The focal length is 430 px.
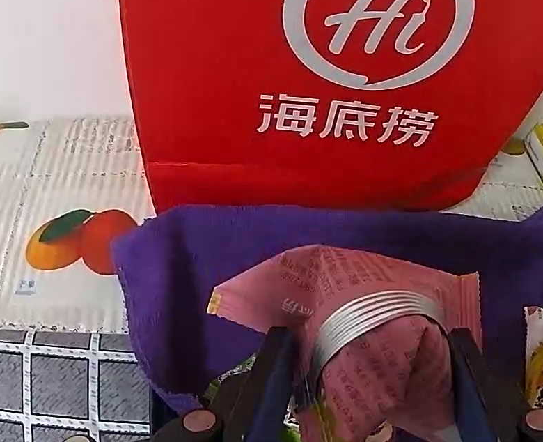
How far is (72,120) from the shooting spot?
1.060ft

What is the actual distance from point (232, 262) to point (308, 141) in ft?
0.257

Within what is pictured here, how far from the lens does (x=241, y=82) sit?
0.641 ft

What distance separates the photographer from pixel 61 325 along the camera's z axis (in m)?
0.228

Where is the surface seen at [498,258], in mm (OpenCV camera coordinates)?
(150, 25, 256)

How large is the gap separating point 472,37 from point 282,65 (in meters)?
0.089

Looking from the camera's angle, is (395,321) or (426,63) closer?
(395,321)

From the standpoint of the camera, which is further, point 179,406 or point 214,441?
point 179,406

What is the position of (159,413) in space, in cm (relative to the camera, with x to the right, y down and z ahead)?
(-5.5, 8.6, 17.8)

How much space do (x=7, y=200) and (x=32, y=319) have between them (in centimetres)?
10.0

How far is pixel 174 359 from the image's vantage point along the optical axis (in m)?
0.195

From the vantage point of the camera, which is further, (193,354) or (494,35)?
(193,354)

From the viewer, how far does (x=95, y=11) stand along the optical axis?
262 millimetres

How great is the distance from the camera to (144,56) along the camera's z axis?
180mm

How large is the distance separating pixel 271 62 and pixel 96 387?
0.186 metres

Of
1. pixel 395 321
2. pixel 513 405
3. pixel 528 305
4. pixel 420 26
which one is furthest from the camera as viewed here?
pixel 528 305

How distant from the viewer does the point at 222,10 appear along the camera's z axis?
0.531ft

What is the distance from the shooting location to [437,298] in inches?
4.40

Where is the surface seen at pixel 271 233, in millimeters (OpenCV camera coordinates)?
(0, 7, 241)

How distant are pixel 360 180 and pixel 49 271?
0.673 ft

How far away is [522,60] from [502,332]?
16.8cm

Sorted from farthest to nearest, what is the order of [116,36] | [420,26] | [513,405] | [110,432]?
[116,36] → [110,432] → [420,26] → [513,405]

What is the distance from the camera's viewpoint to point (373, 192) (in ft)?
0.863
